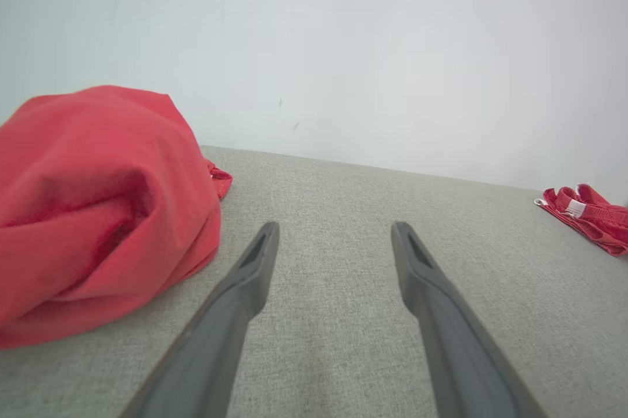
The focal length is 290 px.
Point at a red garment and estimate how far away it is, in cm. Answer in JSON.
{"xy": [92, 187], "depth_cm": 10.1}
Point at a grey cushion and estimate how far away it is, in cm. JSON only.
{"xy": [591, 315], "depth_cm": 24.5}
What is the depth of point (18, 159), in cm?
10.0
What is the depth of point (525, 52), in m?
0.54
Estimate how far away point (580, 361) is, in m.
0.20
